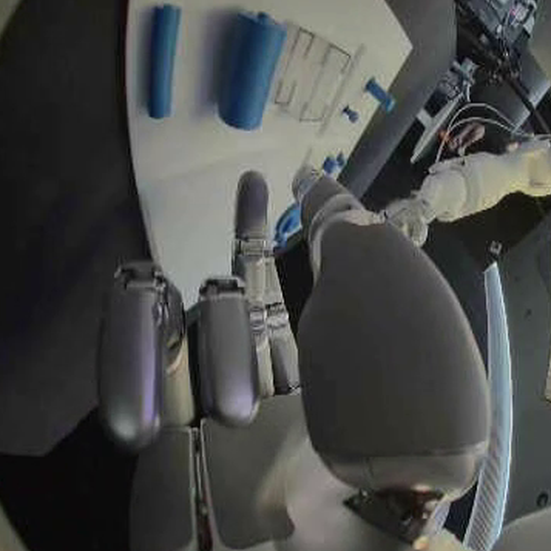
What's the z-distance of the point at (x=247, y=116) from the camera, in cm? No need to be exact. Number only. 12
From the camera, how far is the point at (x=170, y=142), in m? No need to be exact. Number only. 0.13
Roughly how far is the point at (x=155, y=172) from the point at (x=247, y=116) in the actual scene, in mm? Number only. 76
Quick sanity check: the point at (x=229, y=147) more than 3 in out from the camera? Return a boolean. True
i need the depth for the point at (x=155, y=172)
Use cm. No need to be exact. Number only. 14
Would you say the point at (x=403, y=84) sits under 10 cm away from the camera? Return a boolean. False
